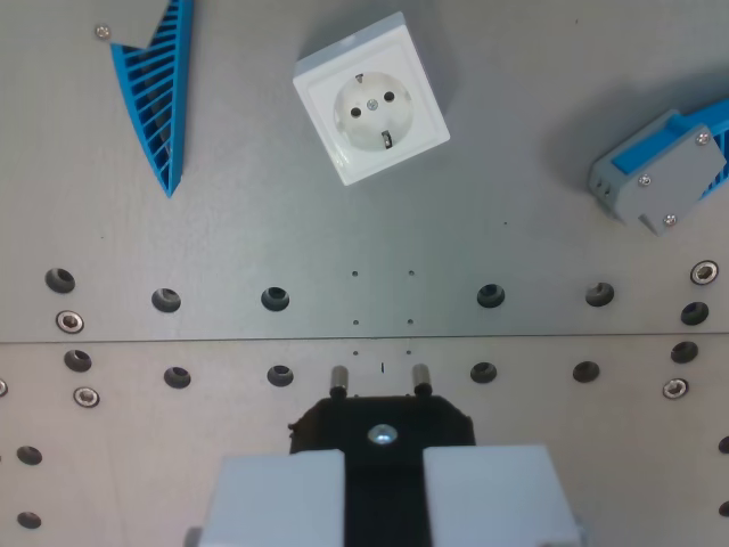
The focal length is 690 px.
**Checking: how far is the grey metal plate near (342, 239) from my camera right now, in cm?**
42.7 centimeters

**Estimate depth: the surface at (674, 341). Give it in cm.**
47.0 centimeters

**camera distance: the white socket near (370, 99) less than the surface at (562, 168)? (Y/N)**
Y

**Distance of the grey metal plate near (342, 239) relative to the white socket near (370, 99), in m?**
0.100 meters

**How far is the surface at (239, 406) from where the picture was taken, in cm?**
48.5 centimeters

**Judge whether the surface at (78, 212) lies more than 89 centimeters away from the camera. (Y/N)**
N

